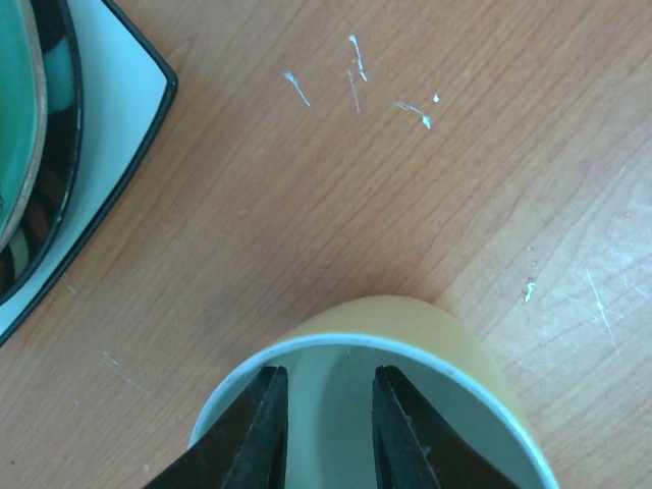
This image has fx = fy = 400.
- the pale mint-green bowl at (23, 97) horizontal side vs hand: Left
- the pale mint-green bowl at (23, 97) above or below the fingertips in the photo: Above
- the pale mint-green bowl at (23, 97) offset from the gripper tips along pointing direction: 99 millimetres
